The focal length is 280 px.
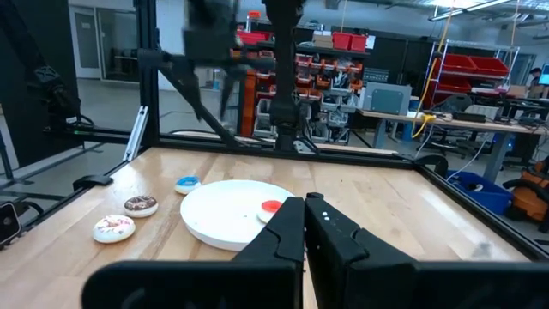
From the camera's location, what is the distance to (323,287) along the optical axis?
7.6cm

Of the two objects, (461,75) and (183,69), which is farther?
(461,75)

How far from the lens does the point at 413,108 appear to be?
230.6 centimetres

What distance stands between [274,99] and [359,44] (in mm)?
1600

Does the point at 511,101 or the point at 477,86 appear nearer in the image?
the point at 511,101

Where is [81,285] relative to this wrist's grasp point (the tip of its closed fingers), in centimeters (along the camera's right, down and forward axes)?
(-21.5, 11.8, 18.1)

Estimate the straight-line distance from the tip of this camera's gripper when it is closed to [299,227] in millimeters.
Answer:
34

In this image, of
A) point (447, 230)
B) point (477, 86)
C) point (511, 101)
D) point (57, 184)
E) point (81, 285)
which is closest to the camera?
point (81, 285)

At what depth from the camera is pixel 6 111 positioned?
5.892ft

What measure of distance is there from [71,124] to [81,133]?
5.1 cm

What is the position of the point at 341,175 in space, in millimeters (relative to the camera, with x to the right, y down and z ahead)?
(158, 47, 662)

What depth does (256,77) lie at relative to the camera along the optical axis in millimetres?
2378

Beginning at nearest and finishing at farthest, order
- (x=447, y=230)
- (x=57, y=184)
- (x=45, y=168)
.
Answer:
(x=447, y=230) < (x=57, y=184) < (x=45, y=168)

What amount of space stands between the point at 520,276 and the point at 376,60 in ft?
12.75

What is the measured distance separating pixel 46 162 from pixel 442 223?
2838mm

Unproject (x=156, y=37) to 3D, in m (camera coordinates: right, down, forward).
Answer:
(-0.274, -0.273, 0.636)

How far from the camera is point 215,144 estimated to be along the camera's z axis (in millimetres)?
735

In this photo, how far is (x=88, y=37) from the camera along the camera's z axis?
3775 millimetres

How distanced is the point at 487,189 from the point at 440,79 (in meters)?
1.82

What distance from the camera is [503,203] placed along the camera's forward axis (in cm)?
210.3

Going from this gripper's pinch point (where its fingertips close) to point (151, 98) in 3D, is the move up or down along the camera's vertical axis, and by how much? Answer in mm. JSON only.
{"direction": "up", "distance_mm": 158}

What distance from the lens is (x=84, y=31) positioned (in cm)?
374.6

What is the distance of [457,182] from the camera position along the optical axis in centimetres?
237.7

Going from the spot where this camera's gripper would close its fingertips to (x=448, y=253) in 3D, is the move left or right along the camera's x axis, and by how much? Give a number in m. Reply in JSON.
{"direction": "right", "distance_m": 0.245}

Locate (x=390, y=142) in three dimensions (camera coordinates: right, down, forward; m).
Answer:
(1.418, -0.168, 3.409)

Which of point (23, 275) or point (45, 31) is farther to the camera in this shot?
point (45, 31)

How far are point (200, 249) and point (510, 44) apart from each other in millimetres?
4776
